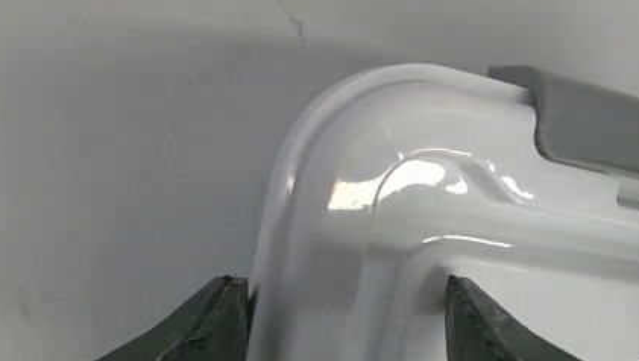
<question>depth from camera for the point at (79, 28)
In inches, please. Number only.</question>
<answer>10.6</answer>
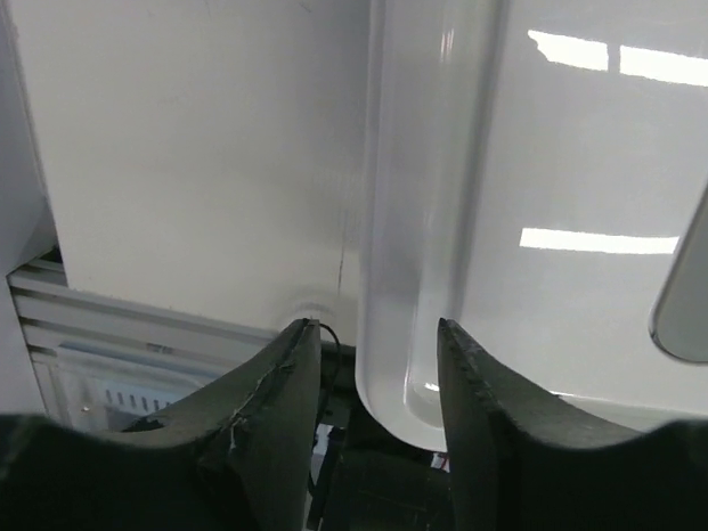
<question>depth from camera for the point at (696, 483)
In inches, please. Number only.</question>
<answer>1.1</answer>
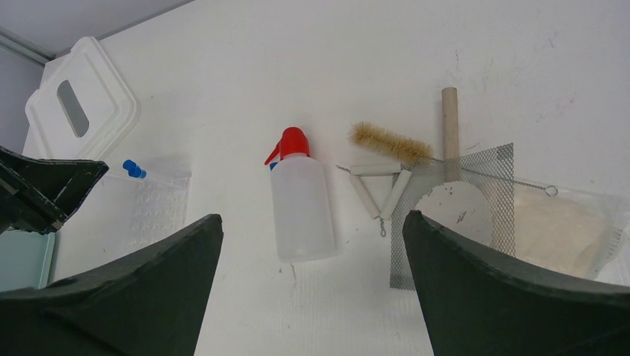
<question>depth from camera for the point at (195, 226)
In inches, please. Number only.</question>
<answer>4.8</answer>
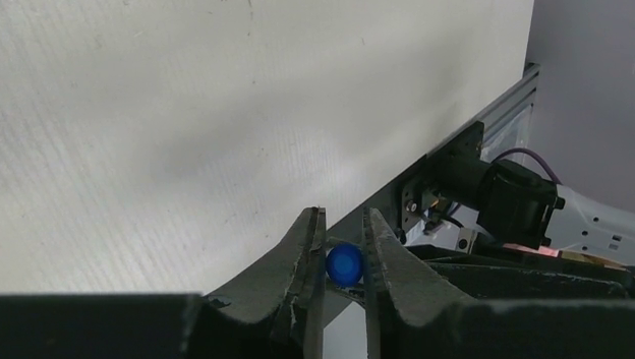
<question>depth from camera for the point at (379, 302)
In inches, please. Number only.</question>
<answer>2.8</answer>
